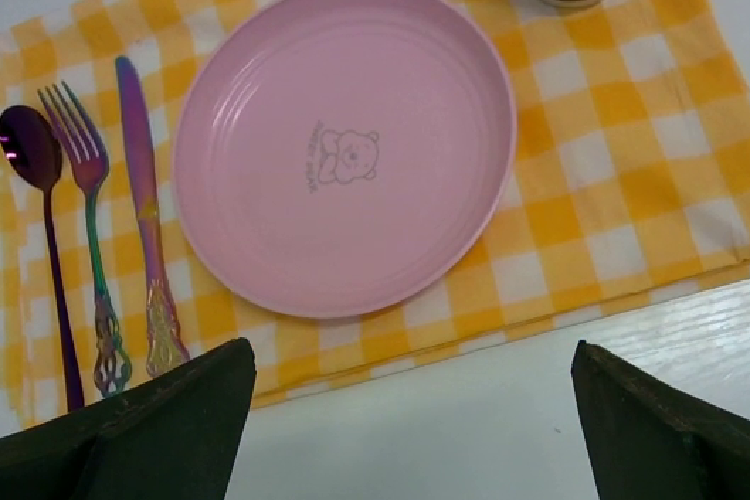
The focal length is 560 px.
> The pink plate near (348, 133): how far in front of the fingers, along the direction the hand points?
20.0 cm.
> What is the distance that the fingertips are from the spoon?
35.3 cm.
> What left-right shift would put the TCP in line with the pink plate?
Left 4.4 cm.
